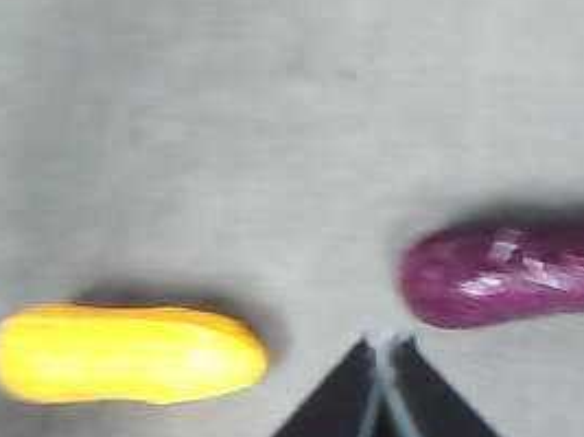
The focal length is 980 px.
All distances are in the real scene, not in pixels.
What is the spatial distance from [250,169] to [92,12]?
0.137m

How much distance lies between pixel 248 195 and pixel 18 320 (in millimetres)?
119

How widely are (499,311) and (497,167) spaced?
0.072 metres

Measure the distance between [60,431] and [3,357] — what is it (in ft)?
0.178

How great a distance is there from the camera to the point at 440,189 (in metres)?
0.424

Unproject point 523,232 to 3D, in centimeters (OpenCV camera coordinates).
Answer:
(8.8, 0.6, 36.9)

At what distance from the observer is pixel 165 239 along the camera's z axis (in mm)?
490

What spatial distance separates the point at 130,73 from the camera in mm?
517

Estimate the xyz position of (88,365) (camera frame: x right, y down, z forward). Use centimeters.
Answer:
(-8.8, 6.4, 44.8)

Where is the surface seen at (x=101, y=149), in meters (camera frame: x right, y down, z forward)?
(-0.097, -0.036, 0.518)

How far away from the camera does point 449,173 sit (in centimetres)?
42.4

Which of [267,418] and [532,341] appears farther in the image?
[267,418]

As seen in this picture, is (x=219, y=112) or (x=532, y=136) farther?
(x=219, y=112)

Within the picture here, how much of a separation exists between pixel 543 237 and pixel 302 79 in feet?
0.509

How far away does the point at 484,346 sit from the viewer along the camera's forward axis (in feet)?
1.326

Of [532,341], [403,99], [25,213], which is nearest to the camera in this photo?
[532,341]

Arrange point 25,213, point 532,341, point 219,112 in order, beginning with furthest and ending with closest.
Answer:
point 25,213, point 219,112, point 532,341

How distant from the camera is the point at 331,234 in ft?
1.466

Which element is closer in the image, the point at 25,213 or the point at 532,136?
the point at 532,136

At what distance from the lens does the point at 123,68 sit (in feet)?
1.703

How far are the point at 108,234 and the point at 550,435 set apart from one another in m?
0.241

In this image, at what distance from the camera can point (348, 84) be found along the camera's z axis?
0.455m

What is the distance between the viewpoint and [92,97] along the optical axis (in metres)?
0.526
